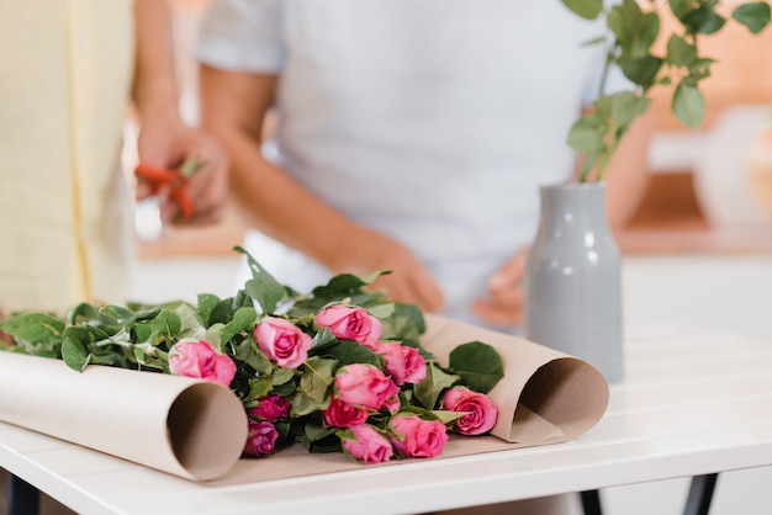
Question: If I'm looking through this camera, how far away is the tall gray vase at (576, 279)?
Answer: 74.6 inches from the camera.

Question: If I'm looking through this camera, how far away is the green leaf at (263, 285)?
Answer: 65.4 inches from the camera.

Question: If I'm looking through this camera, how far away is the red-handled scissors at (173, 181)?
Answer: 85.9 inches from the camera.

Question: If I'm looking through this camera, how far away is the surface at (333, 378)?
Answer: 62.1 inches from the camera.

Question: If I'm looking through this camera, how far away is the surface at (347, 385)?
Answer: 61.4 inches from the camera.

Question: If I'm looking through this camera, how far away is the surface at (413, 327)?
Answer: 71.3 inches from the camera.

